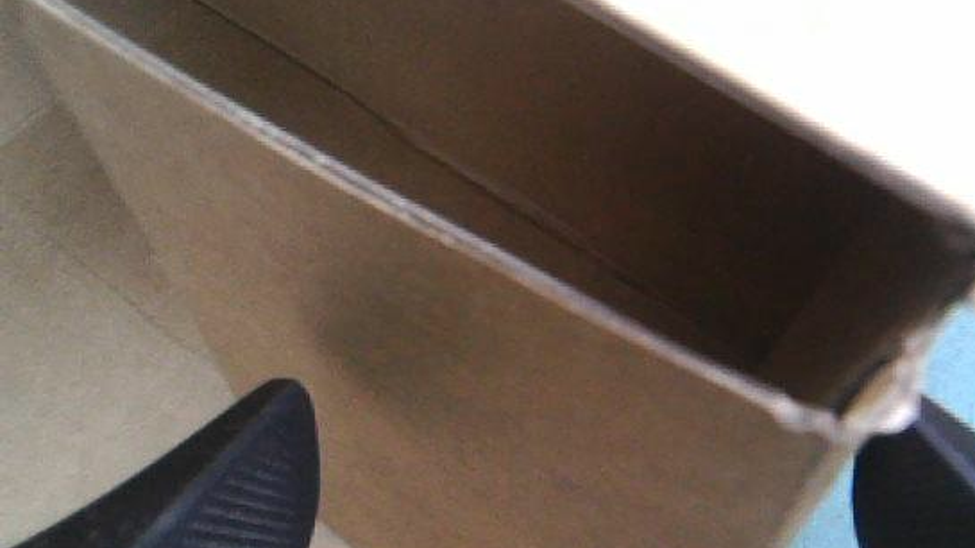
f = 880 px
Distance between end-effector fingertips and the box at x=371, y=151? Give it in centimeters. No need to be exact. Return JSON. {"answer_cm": 19}
